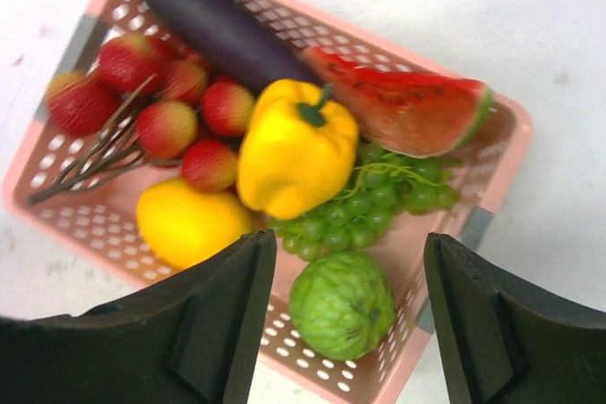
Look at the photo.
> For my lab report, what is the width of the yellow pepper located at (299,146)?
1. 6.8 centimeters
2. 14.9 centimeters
1
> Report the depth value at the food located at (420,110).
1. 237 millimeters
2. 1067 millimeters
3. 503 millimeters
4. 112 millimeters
1
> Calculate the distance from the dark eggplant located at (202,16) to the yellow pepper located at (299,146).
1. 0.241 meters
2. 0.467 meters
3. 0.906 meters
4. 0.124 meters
4
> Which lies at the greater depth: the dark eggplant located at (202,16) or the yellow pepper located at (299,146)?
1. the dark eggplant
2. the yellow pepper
1
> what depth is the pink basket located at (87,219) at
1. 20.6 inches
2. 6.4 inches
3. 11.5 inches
3
